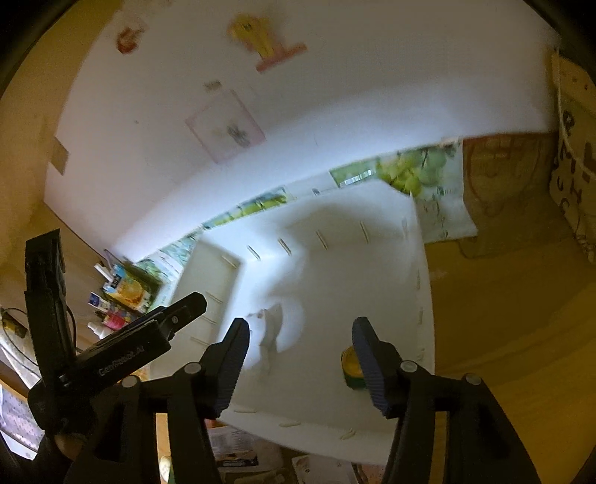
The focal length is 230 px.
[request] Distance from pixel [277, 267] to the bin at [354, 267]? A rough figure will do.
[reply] Roughly 12 centimeters.
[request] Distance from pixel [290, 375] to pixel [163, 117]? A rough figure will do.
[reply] Roughly 33 centimeters.
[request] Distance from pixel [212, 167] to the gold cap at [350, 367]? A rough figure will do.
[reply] Roughly 27 centimeters.
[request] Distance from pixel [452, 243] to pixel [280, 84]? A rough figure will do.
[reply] Roughly 25 centimeters.
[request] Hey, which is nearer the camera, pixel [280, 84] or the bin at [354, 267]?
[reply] Pixel [280, 84].
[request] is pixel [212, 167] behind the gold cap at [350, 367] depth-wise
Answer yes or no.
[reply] Yes.
